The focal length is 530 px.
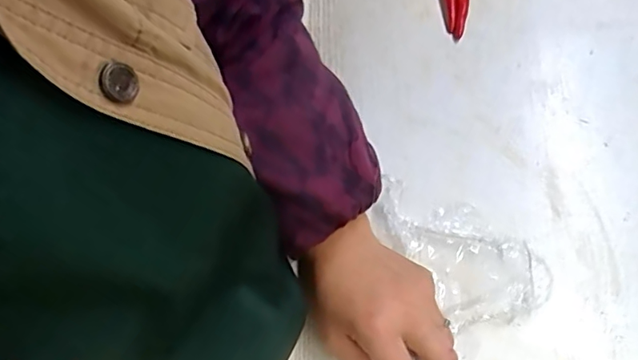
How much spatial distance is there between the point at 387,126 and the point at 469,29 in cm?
13.5

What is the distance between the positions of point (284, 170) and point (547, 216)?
0.700 feet

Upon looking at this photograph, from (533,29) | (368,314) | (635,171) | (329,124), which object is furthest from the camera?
(533,29)

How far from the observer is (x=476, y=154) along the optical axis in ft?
1.40

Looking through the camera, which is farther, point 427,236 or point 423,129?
point 423,129

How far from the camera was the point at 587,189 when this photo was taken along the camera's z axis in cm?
40.7

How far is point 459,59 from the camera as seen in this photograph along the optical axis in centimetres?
47.2

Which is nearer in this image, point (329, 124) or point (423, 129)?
point (329, 124)

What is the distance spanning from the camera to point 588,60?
451 mm

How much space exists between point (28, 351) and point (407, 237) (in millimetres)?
265

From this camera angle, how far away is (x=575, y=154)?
419mm

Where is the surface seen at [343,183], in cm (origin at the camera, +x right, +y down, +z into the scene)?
(1.7, 0.2, 34.8)

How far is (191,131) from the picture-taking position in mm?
244

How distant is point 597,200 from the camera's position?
402 millimetres

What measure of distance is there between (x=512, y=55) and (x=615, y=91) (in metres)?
0.10

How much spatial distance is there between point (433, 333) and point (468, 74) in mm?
246

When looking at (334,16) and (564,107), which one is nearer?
(564,107)

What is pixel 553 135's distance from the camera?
42.9 cm

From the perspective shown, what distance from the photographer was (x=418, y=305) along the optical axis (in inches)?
12.92

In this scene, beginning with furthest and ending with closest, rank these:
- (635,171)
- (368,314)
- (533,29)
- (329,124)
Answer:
(533,29) > (635,171) > (329,124) > (368,314)

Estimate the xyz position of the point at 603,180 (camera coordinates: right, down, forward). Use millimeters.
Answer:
(234, -1, 408)

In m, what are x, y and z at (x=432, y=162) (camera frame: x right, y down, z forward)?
(0.092, -0.014, 0.418)

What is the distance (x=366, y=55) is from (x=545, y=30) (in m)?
0.17
